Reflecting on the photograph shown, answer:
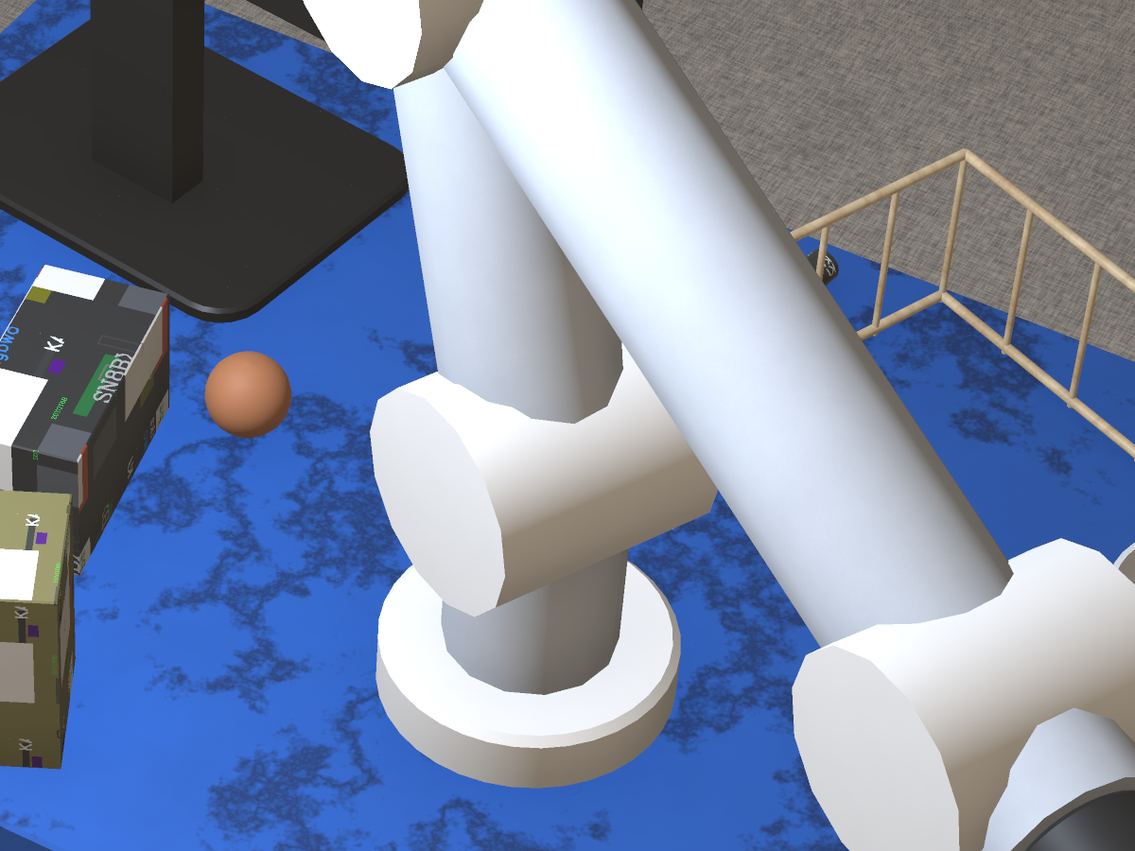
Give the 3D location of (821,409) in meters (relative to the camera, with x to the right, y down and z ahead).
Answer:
(0.101, -0.006, 1.678)

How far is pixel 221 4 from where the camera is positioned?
3382 mm

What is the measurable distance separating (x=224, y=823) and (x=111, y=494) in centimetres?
20.5

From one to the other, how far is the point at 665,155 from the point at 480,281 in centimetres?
13.4

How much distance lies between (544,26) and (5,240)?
55.6 cm

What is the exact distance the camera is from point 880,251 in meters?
3.21

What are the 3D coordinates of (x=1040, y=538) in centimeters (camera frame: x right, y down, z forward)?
(23.3, 5.6, 207.7)

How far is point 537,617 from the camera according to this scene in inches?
74.64

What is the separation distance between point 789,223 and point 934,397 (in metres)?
1.09

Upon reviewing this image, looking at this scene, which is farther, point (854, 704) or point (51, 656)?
point (51, 656)

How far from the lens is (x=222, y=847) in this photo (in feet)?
6.22

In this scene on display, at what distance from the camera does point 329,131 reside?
7.404 feet

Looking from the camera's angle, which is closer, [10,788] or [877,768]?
[877,768]

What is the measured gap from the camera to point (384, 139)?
7.450 feet

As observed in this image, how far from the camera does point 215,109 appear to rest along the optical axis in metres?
2.26

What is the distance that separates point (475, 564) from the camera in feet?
6.06

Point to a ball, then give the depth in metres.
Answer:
[248, 394], 2.063 metres

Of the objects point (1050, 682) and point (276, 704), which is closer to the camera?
point (1050, 682)
